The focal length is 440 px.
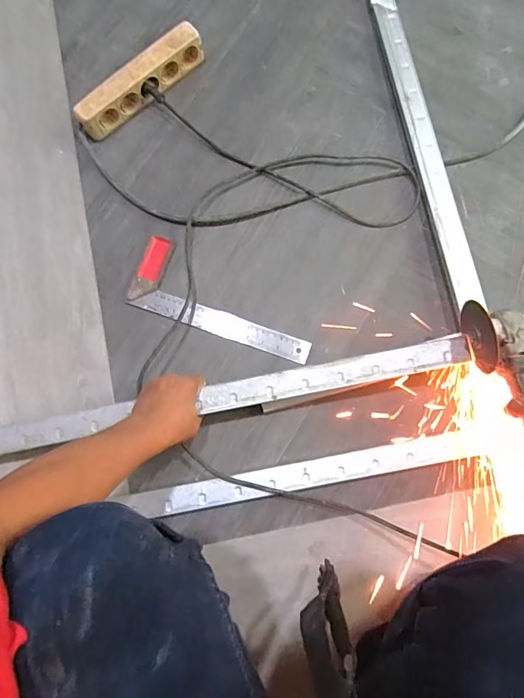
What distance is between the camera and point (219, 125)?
0.785m

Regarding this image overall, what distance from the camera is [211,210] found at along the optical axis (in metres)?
0.741

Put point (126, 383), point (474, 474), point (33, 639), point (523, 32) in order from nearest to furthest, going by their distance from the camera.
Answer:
point (33, 639), point (474, 474), point (126, 383), point (523, 32)

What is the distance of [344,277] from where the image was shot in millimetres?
728

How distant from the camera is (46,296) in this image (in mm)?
735

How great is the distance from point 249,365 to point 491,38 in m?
0.762

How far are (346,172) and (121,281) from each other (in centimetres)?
43.2

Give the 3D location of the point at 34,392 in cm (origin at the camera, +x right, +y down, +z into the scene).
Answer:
(-37.4, 7.1, 71.7)

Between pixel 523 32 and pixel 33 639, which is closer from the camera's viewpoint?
pixel 33 639

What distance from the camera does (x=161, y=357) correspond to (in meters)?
0.702

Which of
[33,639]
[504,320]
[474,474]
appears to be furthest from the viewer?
[474,474]

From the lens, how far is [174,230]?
744 millimetres

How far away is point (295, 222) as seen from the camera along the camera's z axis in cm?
74.7

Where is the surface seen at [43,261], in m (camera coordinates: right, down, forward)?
(-0.372, -0.149, 0.743)

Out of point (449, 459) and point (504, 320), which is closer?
point (504, 320)

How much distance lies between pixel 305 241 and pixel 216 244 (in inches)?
5.99

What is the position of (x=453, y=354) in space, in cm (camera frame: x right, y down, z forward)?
(27.7, 0.8, 63.2)

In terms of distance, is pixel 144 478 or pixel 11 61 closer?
pixel 144 478

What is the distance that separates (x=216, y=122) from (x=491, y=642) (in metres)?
0.816

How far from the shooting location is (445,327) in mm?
712

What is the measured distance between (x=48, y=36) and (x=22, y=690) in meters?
1.018

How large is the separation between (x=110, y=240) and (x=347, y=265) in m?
0.409

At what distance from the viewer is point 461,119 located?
2.538 ft
